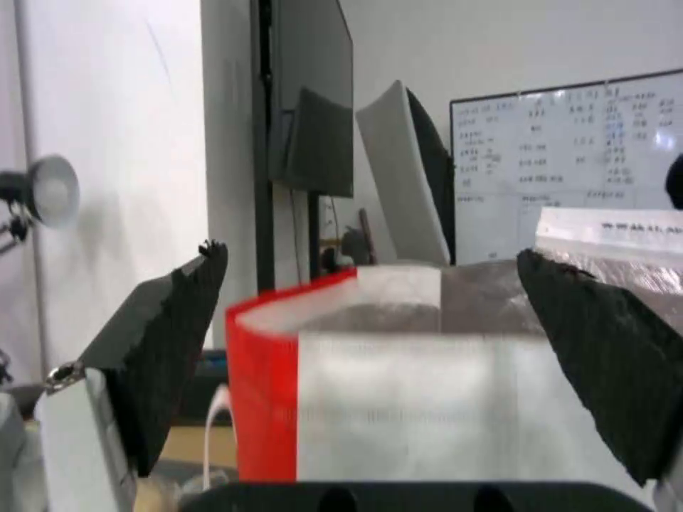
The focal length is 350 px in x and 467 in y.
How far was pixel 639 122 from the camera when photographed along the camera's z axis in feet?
7.616

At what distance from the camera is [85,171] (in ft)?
3.099

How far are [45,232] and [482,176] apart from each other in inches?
98.28

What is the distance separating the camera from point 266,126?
36.47 inches

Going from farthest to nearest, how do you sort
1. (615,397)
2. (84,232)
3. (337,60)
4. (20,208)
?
(337,60), (84,232), (20,208), (615,397)

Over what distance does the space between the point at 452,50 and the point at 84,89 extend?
254.9cm

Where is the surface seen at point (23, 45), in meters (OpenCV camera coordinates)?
(-0.884, -0.435, 0.956)

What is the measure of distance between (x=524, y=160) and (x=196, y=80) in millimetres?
2347

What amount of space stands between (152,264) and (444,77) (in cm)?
250.7

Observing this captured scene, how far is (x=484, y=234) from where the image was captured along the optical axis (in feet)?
8.595

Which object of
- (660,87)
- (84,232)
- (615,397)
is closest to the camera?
(615,397)

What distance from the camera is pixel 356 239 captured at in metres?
2.826

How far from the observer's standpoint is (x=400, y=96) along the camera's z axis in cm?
156.9

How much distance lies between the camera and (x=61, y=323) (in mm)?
987

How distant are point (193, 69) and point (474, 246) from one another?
2264mm

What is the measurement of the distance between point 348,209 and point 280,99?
2.146 m

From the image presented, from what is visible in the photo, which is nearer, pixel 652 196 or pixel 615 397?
pixel 615 397

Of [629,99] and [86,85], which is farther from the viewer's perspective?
[629,99]

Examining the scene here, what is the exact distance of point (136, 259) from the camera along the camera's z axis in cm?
93.1

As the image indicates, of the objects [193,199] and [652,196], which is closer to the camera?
[193,199]

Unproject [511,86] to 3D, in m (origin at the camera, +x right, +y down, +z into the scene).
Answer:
(1.285, -0.975, 2.653)

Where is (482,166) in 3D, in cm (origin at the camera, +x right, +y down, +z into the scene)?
(102.4, -49.4, 256.8)

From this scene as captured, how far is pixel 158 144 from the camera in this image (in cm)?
89.7
